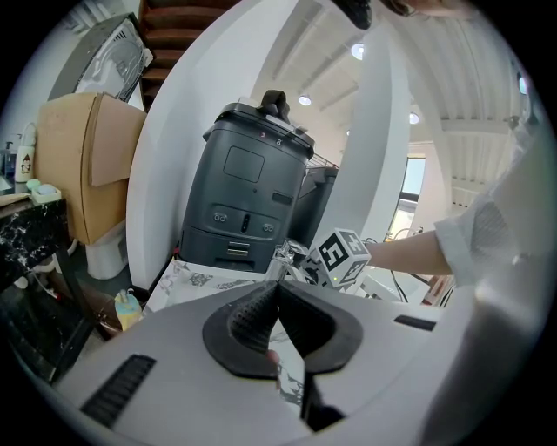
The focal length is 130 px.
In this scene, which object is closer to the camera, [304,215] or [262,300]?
[262,300]

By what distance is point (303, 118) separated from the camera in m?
4.580

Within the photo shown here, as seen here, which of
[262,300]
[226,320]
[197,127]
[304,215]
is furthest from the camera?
[304,215]

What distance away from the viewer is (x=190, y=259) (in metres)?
0.550

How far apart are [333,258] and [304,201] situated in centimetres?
80.7

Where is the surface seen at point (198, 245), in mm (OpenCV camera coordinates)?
(-350, 121, 539)

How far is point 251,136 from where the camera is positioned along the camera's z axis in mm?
495

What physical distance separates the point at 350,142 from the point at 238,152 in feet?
1.723

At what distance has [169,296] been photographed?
162 millimetres

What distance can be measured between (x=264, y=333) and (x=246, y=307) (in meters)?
0.035

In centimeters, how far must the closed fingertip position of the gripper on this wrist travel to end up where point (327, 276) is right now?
17.2

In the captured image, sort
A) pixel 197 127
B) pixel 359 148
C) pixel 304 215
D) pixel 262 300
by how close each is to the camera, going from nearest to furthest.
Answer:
pixel 262 300 < pixel 359 148 < pixel 197 127 < pixel 304 215

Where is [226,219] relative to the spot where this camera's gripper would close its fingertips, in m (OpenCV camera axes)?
(-0.223, -0.047, 0.440)

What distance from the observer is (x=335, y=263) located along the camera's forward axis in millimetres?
203

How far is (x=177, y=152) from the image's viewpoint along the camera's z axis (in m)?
0.495

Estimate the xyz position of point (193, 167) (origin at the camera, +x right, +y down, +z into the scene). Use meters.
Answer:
(-0.572, -0.352, 0.789)

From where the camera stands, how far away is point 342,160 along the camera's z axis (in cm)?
57.1

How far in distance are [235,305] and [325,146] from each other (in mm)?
6393

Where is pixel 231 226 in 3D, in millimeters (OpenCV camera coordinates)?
(-196, 34, 563)

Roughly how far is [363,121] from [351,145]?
137mm

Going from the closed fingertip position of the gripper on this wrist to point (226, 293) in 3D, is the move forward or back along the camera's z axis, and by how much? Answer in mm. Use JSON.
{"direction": "back", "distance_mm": 27}

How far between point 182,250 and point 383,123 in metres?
1.056

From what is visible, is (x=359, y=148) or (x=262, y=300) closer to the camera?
(x=262, y=300)

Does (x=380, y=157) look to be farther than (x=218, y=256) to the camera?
No

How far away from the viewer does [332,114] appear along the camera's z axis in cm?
426.6

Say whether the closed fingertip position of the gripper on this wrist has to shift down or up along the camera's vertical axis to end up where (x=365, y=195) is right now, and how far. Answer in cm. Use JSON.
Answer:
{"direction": "up", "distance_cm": 13.9}

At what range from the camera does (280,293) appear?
0.318 ft
